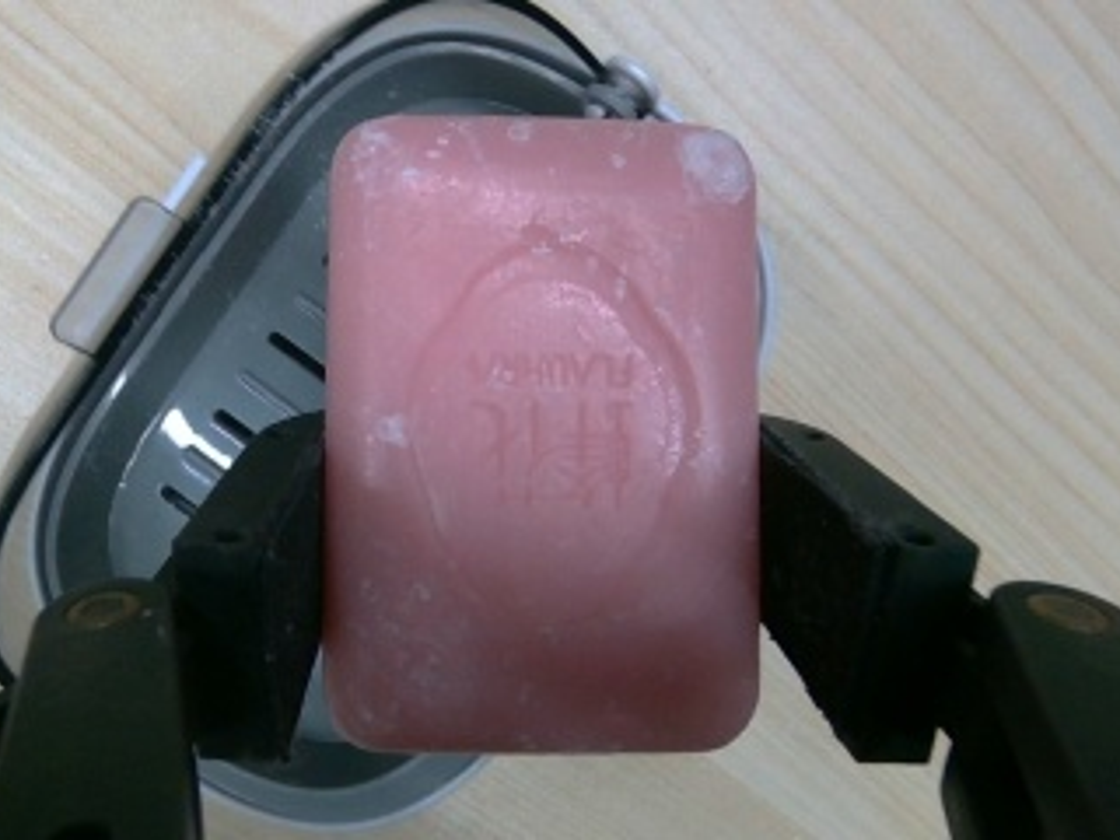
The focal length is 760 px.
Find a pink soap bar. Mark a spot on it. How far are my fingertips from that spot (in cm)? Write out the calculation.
Where the fingertips would meet: at (531, 463), depth ≈ 11.2 cm
Pink soap bar: at (540, 488), depth ≈ 8.3 cm
Forward = object depth − fingertip depth = 8.3 − 11.2 = -2.9 cm
Right of the fingertips ≈ -0.1 cm
Down from the fingertips ≈ 0.1 cm
Total distance = √(forward² + right² + down²) = √((-2.9)² + (-0.1)² + 0.1²) = 2.9 cm
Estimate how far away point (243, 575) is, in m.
0.067
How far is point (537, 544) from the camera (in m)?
0.083
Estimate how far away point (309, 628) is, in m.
0.083
